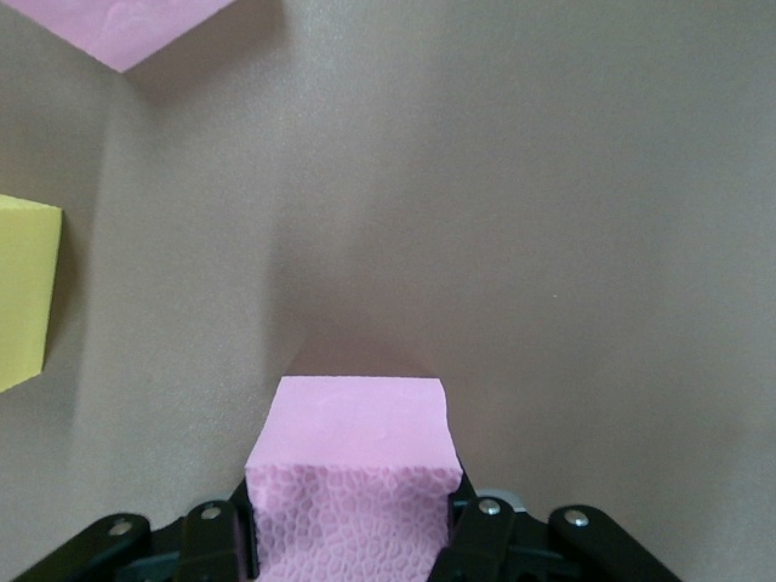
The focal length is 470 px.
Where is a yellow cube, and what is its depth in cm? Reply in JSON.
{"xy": [23, 291], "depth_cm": 15.1}
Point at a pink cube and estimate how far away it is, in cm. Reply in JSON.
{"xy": [120, 23], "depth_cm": 13.3}
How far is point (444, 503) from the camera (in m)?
0.123
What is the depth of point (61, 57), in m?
0.154
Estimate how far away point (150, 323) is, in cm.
17.0
